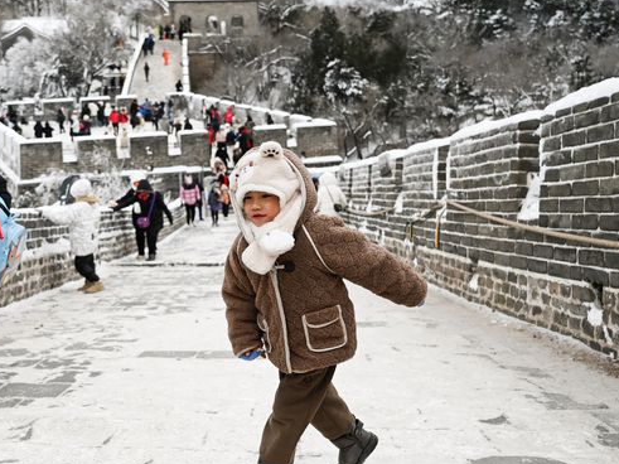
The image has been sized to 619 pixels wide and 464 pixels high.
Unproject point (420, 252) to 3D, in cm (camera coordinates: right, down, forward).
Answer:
(153, 28, 1079)

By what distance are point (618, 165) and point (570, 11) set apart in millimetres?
56171

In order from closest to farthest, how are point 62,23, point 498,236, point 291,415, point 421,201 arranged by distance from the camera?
point 291,415 → point 498,236 → point 421,201 → point 62,23

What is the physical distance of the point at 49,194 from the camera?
29832 millimetres

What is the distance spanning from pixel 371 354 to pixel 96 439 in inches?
101

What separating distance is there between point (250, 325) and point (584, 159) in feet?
12.3

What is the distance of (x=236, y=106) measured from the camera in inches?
1357

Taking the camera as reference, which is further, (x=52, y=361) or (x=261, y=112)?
(x=261, y=112)

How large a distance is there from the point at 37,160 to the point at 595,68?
34.4 metres

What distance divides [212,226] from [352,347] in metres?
19.5

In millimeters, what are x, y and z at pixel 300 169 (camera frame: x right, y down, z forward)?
(-35, -241, 2912)

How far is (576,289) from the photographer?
233 inches

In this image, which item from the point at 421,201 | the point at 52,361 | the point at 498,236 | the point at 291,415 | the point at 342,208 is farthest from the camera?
the point at 342,208

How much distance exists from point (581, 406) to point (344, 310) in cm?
194

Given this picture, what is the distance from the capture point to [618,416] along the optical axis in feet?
13.2

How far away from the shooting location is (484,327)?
699 cm

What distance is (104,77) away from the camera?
46.8m

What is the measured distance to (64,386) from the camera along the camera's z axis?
458cm

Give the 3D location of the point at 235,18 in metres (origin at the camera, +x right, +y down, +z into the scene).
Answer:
(-5.60, -16.15, 56.04)

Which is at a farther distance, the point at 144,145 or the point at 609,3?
the point at 609,3

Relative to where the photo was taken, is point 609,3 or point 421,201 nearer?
point 421,201

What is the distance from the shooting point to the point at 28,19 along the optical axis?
5843 cm

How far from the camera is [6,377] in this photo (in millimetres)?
4812
